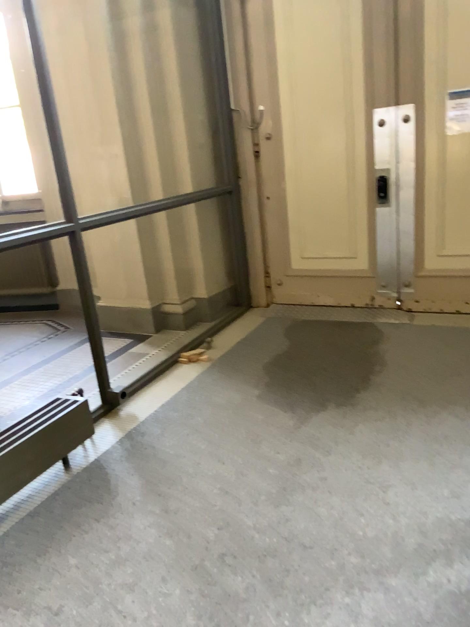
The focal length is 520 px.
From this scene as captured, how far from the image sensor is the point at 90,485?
246cm

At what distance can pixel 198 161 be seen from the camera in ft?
14.8

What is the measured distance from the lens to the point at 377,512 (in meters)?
2.09

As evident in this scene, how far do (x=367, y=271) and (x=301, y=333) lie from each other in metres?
0.81

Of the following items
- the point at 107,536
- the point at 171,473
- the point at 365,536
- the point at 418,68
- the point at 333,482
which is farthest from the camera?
the point at 418,68

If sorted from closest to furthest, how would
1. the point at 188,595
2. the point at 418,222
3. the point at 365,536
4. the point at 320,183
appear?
the point at 188,595 < the point at 365,536 < the point at 418,222 < the point at 320,183

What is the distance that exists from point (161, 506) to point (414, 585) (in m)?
1.06

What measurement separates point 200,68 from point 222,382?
267 centimetres

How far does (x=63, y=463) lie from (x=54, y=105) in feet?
6.06

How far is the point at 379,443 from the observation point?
2549 mm

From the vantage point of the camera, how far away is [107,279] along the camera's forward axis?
461 cm

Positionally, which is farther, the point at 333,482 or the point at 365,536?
the point at 333,482

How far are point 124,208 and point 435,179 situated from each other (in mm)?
2312

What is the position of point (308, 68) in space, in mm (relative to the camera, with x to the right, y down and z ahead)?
(570, -1909, 4086)

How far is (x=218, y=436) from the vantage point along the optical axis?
2779mm

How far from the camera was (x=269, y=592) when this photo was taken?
1763mm

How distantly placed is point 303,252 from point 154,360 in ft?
5.40

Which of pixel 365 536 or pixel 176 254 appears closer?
pixel 365 536

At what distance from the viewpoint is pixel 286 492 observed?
2270 millimetres

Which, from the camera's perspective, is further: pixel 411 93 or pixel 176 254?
pixel 176 254

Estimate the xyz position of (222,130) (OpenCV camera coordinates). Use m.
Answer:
(-0.12, -1.59, 4.55)

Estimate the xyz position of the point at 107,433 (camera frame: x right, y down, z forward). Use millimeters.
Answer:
(-725, 688, 2939)

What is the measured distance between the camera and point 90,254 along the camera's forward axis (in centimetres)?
463
